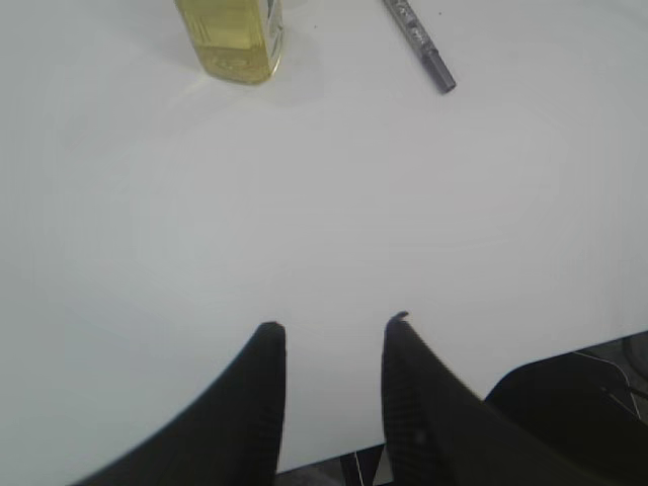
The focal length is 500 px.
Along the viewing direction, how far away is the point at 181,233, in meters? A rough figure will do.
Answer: The point at 181,233 sits about 0.36 m away.
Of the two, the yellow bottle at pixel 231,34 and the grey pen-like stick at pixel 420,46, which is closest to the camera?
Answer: The yellow bottle.
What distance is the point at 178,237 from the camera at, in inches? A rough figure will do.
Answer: 14 in, roughly.
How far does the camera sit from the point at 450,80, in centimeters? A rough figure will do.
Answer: 38 cm from the camera.
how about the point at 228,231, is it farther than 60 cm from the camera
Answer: no
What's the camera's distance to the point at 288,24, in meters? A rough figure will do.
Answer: Around 0.40 m.
